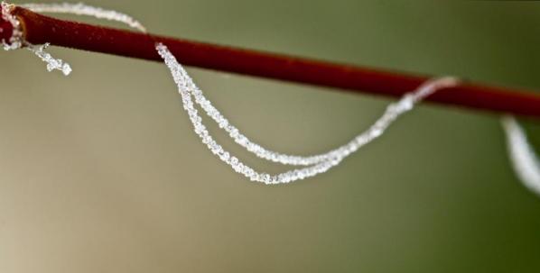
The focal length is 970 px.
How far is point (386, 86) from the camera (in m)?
0.126
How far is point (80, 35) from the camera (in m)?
0.140
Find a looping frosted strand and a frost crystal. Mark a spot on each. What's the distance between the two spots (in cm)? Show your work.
Looping frosted strand: pixel (308, 170), depth ≈ 15.3 cm
Frost crystal: pixel (50, 59), depth ≈ 15.9 cm
Gap across the image ≈ 4.6 cm
Depth gap = 15.9 - 15.3 = 0.6 cm
Straight-line distance = √(gap across the image² + depth gap²) = √(4.6² + 0.6²) = 4.6 cm
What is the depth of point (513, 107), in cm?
12.3
